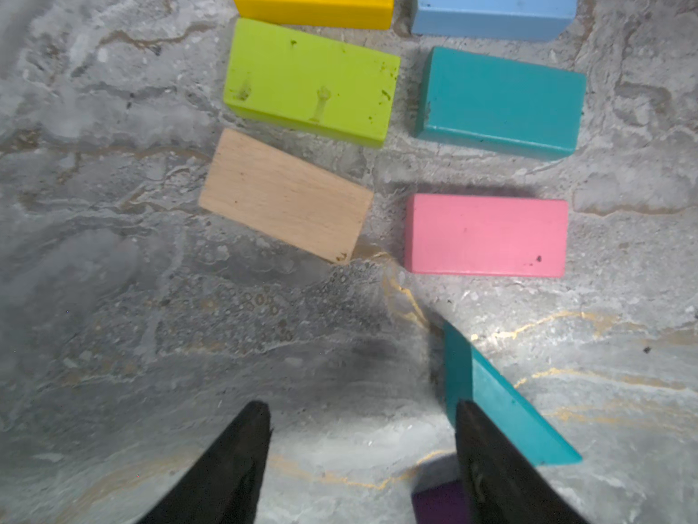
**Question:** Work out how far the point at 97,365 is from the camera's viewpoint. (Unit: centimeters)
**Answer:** 13.4 centimeters

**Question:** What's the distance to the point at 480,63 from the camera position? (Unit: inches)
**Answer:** 4.2 inches

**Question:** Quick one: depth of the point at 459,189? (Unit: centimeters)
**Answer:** 12.6 centimeters

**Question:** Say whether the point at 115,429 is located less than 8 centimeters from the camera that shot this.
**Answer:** nope

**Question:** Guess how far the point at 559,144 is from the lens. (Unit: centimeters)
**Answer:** 10.9 centimeters

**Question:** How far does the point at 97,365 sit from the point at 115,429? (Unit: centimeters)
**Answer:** 2.7 centimeters

